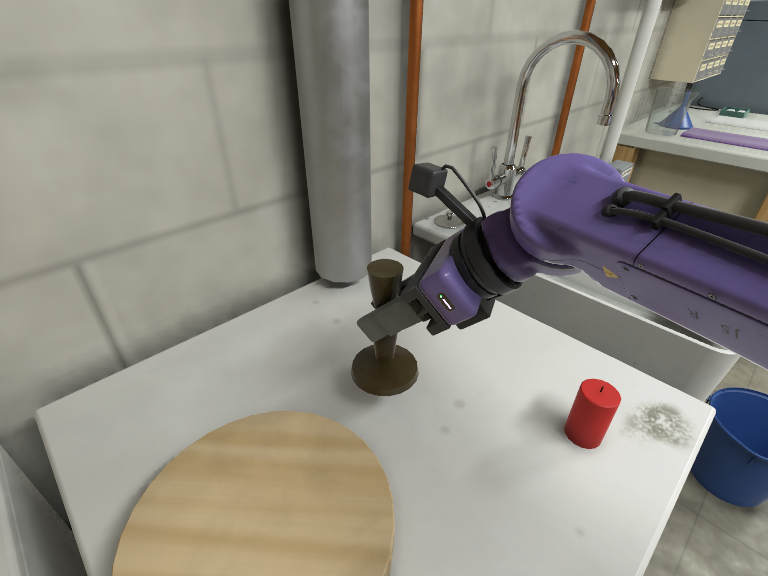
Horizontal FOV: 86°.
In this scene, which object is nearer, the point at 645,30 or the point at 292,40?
the point at 292,40

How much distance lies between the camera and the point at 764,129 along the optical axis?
60.84 inches

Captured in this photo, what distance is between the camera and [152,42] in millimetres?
455

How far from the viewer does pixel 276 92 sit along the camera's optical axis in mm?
577

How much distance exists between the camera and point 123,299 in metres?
0.546

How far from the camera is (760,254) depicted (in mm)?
194

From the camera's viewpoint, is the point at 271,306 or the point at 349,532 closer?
the point at 349,532

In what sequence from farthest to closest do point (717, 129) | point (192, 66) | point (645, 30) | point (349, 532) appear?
point (717, 129) → point (645, 30) → point (192, 66) → point (349, 532)

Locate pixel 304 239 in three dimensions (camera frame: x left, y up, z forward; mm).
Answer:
(138, 84, 719)

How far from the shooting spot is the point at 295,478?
0.386 metres

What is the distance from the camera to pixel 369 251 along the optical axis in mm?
693

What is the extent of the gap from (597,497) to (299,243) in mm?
550

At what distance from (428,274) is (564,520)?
270 millimetres

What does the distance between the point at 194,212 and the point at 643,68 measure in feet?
5.513

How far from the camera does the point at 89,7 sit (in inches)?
16.08

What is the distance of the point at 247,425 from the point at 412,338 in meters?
0.261

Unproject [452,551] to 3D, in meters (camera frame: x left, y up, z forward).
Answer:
(-0.061, -0.234, 0.367)

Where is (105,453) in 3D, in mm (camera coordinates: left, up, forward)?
(300, -178, 445)

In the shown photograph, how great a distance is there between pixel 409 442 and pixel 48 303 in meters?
0.452

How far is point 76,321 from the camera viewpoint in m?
0.516

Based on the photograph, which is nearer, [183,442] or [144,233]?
[183,442]

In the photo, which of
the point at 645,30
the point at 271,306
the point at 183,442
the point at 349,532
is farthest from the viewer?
the point at 645,30

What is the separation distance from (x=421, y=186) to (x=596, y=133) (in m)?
1.380
